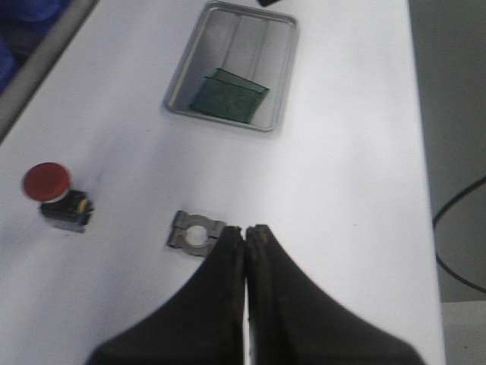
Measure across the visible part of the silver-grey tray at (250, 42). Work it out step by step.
Real size ≈ 14.9 cm
Opposite edges: (184, 54), (289, 76)
Apparent size = √((289 - 184)² + (76 - 54)²) = 107 px
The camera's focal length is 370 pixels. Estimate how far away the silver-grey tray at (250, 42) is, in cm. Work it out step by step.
Depth = focal length × real size / apparent size = 370 × 14.9 / 107 = 51.5 cm
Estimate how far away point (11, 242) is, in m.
0.365
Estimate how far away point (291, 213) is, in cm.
40.1
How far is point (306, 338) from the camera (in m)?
0.060
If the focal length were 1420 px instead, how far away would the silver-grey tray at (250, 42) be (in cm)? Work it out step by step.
Depth = focal length × real size / apparent size = 1420 × 14.9 / 107 = 197.7 cm
